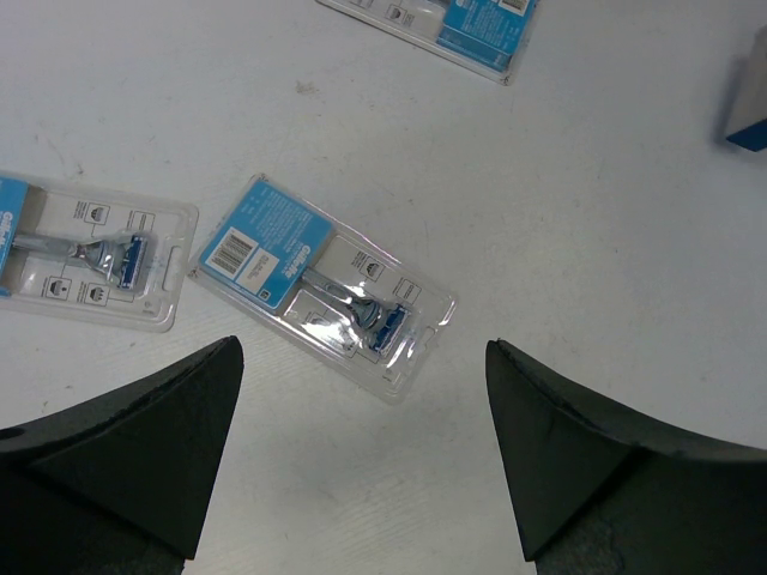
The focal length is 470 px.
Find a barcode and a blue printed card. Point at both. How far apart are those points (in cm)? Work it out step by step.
Barcode: at (233, 252), depth ~ 34.9 cm
Blue printed card: at (261, 250), depth ~ 35.2 cm
Gap in the image plane ~ 2.1 cm
Depth gap = 35.2 - 34.9 = 0.3 cm
Distance = sqrt(gap in the image plane**2 + depth gap**2) = sqrt(2.1**2 + 0.3**2) = 2.1 cm
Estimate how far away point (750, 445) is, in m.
0.395
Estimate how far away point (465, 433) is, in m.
0.367
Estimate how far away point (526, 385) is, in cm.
10.9
